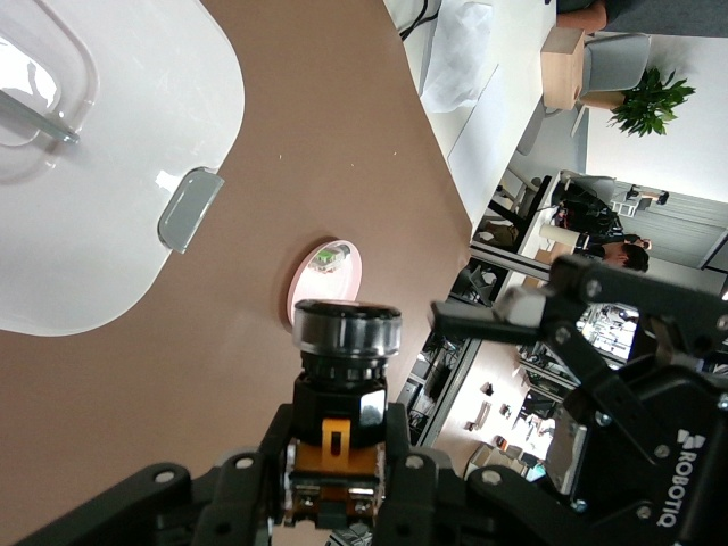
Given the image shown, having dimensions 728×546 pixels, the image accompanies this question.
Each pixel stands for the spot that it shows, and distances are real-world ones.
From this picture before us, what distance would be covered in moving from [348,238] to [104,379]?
1.423 ft

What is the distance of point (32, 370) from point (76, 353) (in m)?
0.04

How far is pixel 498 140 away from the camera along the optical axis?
1.24 meters

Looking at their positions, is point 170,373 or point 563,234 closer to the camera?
point 170,373

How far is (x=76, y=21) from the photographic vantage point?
0.755 ft

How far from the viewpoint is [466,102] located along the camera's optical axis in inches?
39.20

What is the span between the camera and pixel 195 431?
24.51 inches

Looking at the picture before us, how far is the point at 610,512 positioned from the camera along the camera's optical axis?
0.576 ft

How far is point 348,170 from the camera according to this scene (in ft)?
2.33

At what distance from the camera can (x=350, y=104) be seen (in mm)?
662

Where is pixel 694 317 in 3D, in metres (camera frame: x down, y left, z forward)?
(0.015, -0.124, 0.165)

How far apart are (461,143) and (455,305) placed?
0.94 m

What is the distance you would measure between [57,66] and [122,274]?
0.13 metres

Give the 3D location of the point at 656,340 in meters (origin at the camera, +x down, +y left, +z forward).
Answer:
(0.025, -0.115, 0.173)

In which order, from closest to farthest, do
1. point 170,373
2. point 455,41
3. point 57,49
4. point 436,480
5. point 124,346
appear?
point 436,480 < point 57,49 < point 124,346 < point 170,373 < point 455,41

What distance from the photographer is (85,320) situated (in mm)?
286

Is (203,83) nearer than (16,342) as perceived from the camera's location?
Yes
